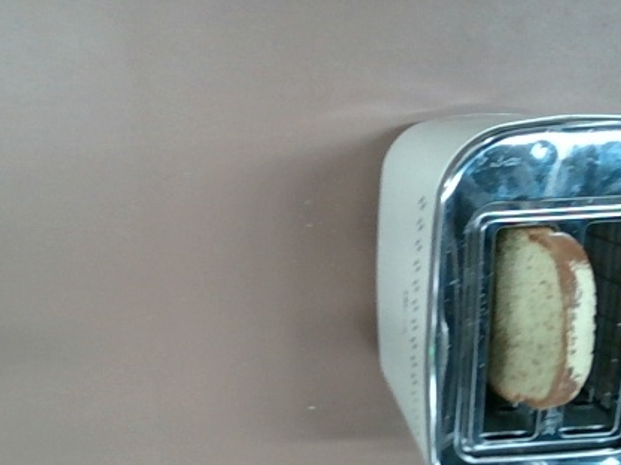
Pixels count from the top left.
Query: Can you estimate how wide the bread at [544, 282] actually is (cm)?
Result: Something like 6.0 cm.
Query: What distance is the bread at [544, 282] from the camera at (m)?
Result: Around 0.323 m.
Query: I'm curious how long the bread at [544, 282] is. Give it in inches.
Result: 4.1 in or so.
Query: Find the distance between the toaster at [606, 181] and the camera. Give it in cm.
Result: Close to 31.8 cm.
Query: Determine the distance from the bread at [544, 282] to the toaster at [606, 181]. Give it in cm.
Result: I get 6.6 cm.
